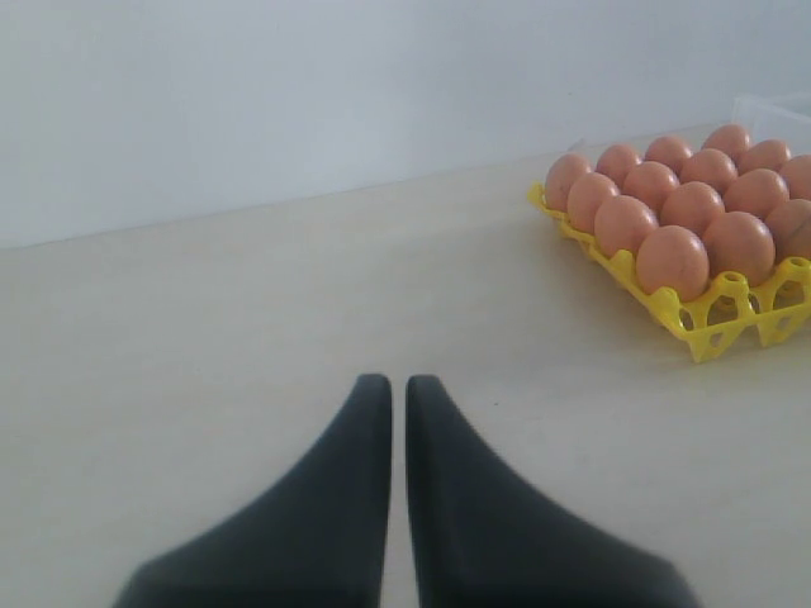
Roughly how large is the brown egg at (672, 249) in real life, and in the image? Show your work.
True size ≈ 3.8 cm
Opposite edges: (672, 226), (672, 288)
Apparent size = 288 - 226 = 62 px
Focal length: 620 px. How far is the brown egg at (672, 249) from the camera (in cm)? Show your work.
Depth = focal length * true size / apparent size = 620 * 3.8 / 62 = 38.0 cm
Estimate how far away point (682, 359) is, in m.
0.392
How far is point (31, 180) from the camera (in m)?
0.624
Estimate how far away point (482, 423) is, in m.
0.364
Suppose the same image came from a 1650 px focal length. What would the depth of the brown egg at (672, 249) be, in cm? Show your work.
Depth = focal length * true size / apparent size = 1650 * 3.8 / 62 = 101.1 cm
